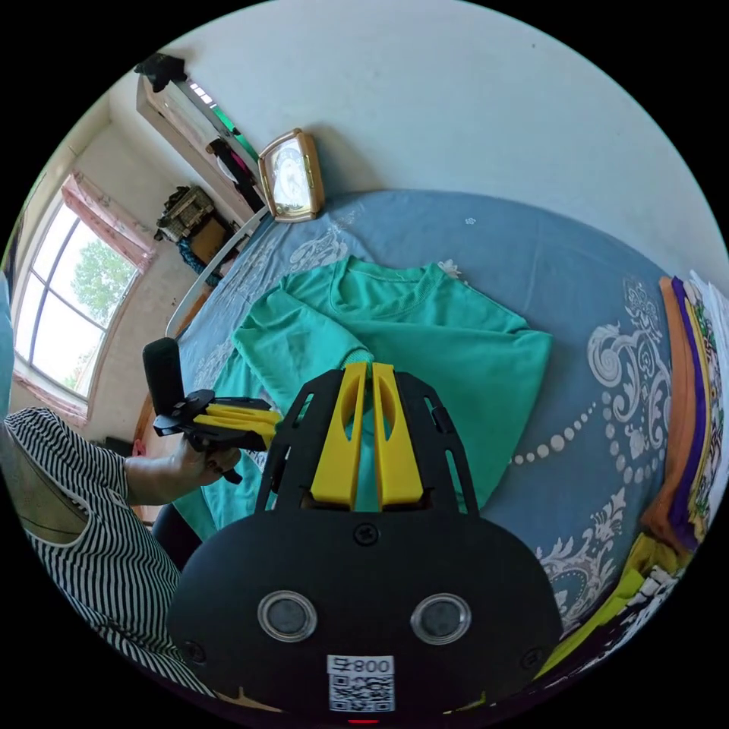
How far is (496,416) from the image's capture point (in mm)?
322

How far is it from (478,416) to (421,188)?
86.9 centimetres

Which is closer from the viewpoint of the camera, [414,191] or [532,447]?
[532,447]

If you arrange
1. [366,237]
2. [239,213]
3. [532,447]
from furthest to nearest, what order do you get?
[239,213], [366,237], [532,447]

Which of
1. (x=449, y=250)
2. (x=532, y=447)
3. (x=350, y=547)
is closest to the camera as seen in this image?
(x=350, y=547)

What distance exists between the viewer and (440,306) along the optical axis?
0.440m

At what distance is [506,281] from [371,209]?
62.6 centimetres

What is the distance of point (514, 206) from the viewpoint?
0.464 metres

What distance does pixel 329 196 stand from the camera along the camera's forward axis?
928 mm

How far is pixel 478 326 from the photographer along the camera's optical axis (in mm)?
397

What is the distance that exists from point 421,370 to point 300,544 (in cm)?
38.7

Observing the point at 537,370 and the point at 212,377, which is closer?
the point at 537,370

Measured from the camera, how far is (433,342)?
16.37 inches

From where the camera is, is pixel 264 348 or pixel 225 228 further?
pixel 225 228

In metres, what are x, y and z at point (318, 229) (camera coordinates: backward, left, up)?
(-0.841, 0.229, 0.650)

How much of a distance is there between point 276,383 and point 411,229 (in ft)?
2.033

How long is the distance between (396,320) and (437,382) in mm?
174

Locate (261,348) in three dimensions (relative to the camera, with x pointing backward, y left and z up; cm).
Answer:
(-62.9, 34.1, 7.1)

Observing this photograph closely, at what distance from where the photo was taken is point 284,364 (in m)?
0.560

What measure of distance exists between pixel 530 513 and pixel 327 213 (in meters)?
1.275

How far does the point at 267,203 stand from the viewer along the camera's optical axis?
3.363ft

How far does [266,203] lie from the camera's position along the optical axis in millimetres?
1077

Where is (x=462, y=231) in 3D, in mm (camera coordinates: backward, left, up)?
(-507, -276, 407)
